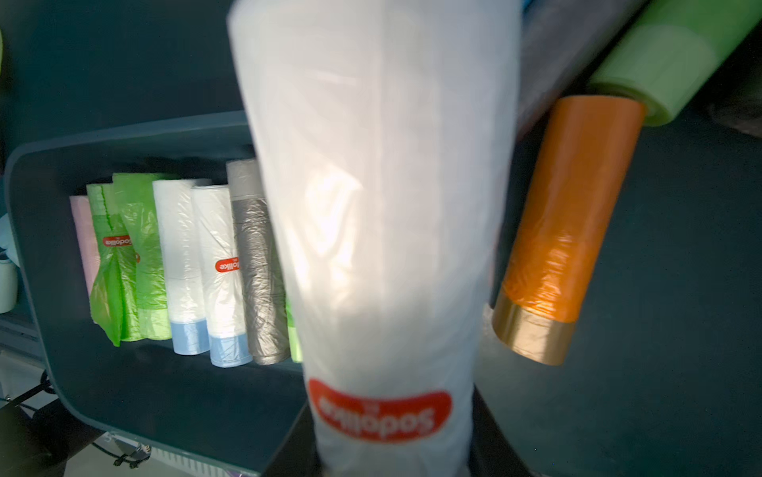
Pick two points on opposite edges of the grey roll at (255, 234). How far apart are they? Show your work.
Physical span ≈ 15.4 cm
Edge pixels: (247, 159), (271, 363)
Span in pixels = √((271 − 247)² + (363 − 159)²) = 205 px
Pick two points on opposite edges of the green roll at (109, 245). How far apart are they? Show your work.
Physical span ≈ 14.2 cm
Edge pixels: (104, 184), (118, 345)
Span in pixels = √((118 − 104)² + (345 − 184)²) = 162 px
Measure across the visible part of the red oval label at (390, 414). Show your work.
Physical span ≈ 2.8 cm
Edge pixels: (314, 407), (446, 420)
Span in pixels = √((446 − 314)² + (420 − 407)²) = 133 px
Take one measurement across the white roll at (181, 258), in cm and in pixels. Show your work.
Physical span ≈ 14.5 cm
Edge pixels: (181, 179), (181, 354)
Span in pixels = 354 − 179 = 175 px
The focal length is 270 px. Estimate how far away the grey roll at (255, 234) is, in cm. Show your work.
Distance = focal length × physical span / span in pixels = 270 × 15.4 / 205 = 20.3 cm
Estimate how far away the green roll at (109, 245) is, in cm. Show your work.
Distance = focal length × physical span / span in pixels = 270 × 14.2 / 162 = 23.7 cm
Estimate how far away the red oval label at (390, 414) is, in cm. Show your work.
Distance = focal length × physical span / span in pixels = 270 × 2.8 / 133 = 5.7 cm
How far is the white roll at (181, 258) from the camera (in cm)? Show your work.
Distance = focal length × physical span / span in pixels = 270 × 14.5 / 175 = 22.4 cm
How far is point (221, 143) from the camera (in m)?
0.209
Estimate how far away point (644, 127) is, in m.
0.169
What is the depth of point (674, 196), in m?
0.169
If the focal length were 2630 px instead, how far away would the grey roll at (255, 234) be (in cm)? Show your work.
Distance = focal length × physical span / span in pixels = 2630 × 15.4 / 205 = 197.6 cm
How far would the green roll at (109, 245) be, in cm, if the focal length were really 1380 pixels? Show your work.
Distance = focal length × physical span / span in pixels = 1380 × 14.2 / 162 = 121.0 cm
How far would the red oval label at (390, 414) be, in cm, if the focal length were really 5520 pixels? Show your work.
Distance = focal length × physical span / span in pixels = 5520 × 2.8 / 133 = 116.2 cm
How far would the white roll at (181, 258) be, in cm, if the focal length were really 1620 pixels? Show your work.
Distance = focal length × physical span / span in pixels = 1620 × 14.5 / 175 = 134.2 cm
